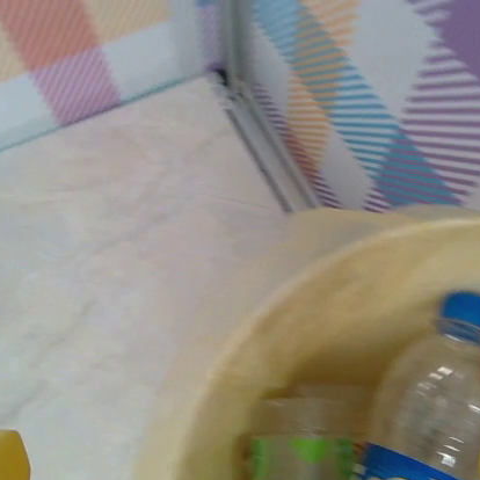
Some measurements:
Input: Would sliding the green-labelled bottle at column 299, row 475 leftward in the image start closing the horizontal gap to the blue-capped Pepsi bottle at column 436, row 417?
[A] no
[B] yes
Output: [A] no
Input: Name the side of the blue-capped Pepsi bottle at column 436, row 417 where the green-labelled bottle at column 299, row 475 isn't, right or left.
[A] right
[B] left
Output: [A] right
